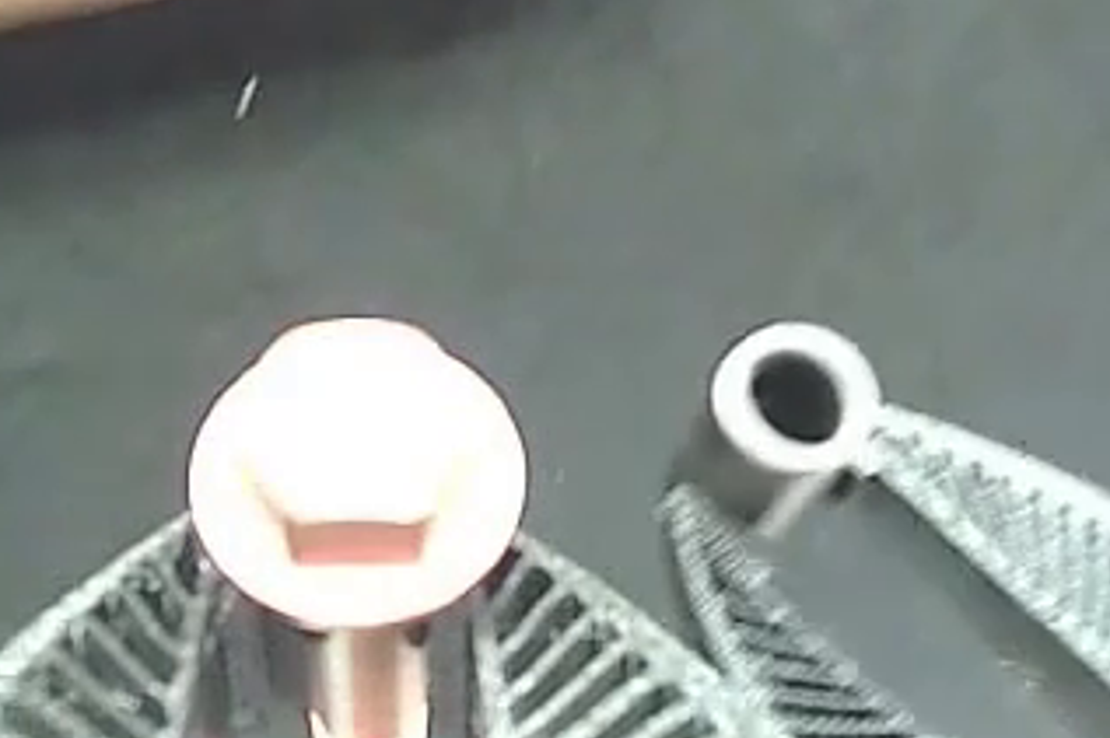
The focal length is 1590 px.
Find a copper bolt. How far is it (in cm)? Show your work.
Position in the image: (355, 473)
Edge pixels: (192, 519), (451, 607)
Size in pixels = √((451 − 192)² + (607 − 519)²) = 274 px
Real size ≈ 1.9 cm
Depth = focal length × real size ÷ size in pixels = 1590 × 1.9 ÷ 274 = 11.0 cm
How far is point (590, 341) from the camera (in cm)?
33.0
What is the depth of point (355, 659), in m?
0.12
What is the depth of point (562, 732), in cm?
10.3
